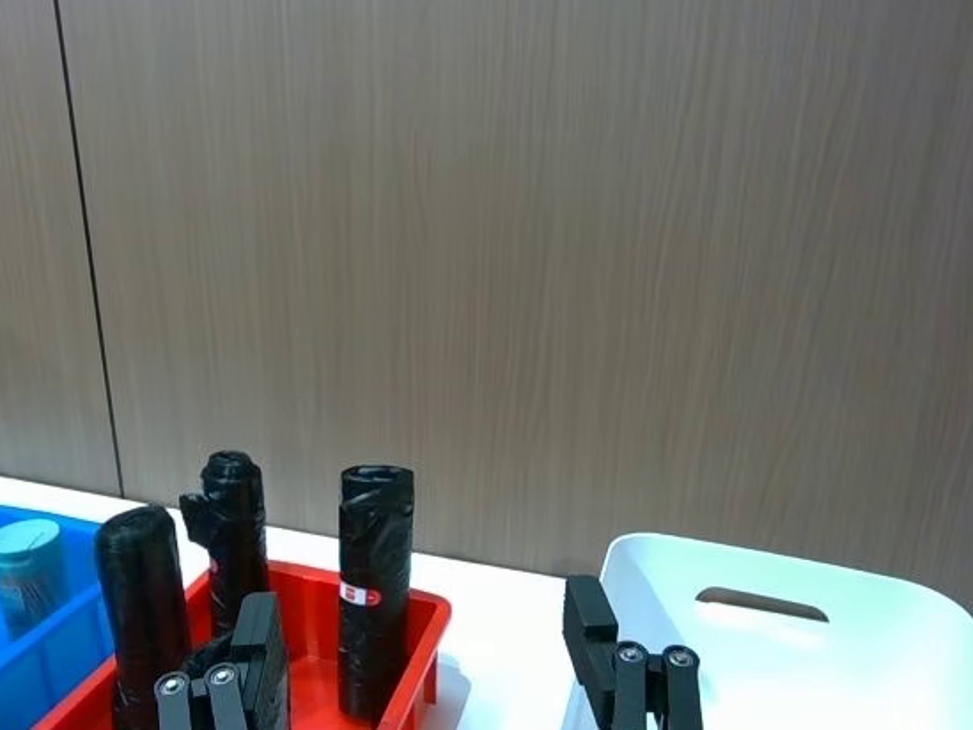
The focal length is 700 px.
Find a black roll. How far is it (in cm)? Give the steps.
Position in the image: (376, 509)
Opposite edges: (373, 722), (377, 466)
Apparent size = √((377 − 373)² + (722 − 466)²) = 256 px
Physical size ≈ 16.6 cm
Distance from the camera = focal length × physical size ÷ apparent size = 700 × 16.6 ÷ 256 = 45.4 cm
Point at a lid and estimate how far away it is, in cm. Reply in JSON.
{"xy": [16, 541], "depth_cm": 50.1}
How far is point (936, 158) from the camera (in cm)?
43.1
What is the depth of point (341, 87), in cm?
54.5
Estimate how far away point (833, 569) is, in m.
0.422
